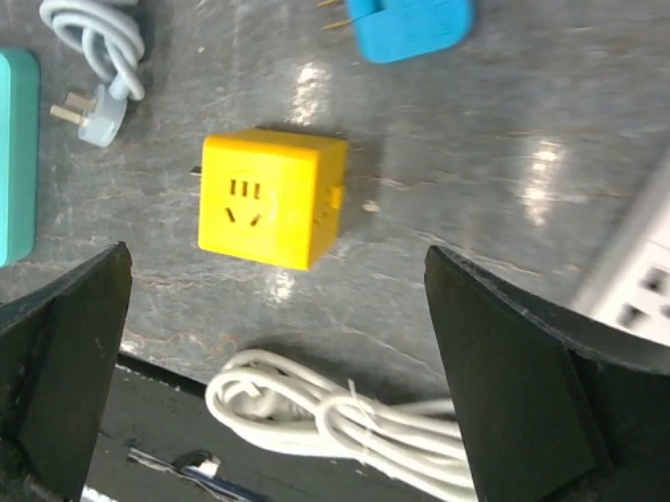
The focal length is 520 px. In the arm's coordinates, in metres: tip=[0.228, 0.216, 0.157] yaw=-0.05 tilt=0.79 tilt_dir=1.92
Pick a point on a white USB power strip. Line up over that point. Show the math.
White USB power strip: at (646, 289)
Going straight down, the gripper lands at: (378, 185)
Offset right in the picture ≈ 0.123 m
Offset up in the picture ≈ -0.036 m
Picture right, in the arm's axes = (cos(yaw), sin(yaw)) = (cos(-0.05), sin(-0.05)) = (0.999, -0.050)
Picture up, in the arm's axes = (-sin(yaw), cos(yaw)) = (0.050, 0.999)
Move = offset right · picture right + offset up · picture up = 0.123 · (0.999, -0.050) + (-0.036) · (0.050, 0.999) = (0.121, -0.042) m
Goal = tip + move = (0.228, 0.216) + (0.121, -0.042) = (0.349, 0.174) m
Length of the move = √(0.121² + (-0.042)²) = 0.128 m
Lined up to begin with (within 0.02 m)? 0.128 ≥ 0.02, so no
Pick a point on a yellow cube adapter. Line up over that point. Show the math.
Yellow cube adapter: at (270, 184)
Going straight down, the gripper lands at: (378, 185)
Offset right in the picture ≈ -0.039 m
Offset up in the picture ≈ 0.007 m
Picture right, in the arm's axes = (cos(yaw), sin(yaw)) = (cos(-0.05), sin(-0.05)) = (0.999, -0.050)
Picture up, in the arm's axes = (-sin(yaw), cos(yaw)) = (0.050, 0.999)
Move = offset right · picture right + offset up · picture up = -0.039 · (0.999, -0.050) + 0.007 · (0.050, 0.999) = (-0.039, 0.009) m
Goal = tip + move = (0.228, 0.216) + (-0.039, 0.009) = (0.189, 0.225) m
Length of the move = √((-0.039)² + 0.009²) = 0.040 m
Lined up to begin with (within 0.02 m)? 0.040 ≥ 0.02, so no
